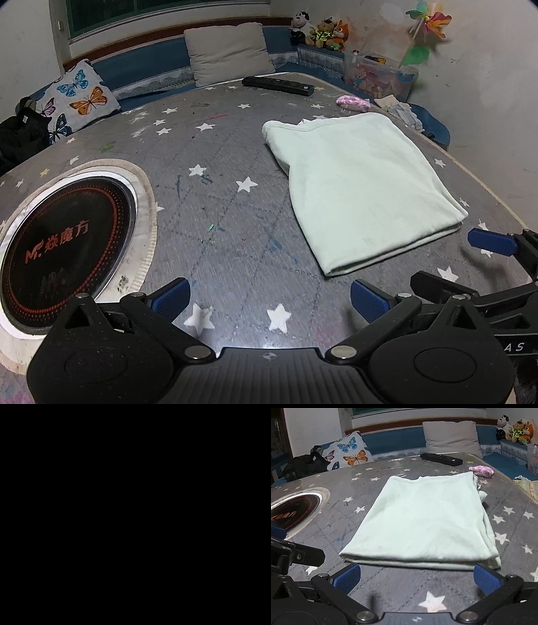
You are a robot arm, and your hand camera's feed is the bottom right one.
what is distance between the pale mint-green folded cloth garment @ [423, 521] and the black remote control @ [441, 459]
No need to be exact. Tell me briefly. ~14 inches
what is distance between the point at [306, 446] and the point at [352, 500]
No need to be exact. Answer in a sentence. That's roughly 87 inches.
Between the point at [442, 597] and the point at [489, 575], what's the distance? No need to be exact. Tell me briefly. Approximately 3 inches.
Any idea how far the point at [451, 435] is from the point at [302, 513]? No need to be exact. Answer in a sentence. It's about 68 inches.
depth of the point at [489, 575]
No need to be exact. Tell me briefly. Roughly 4 inches.
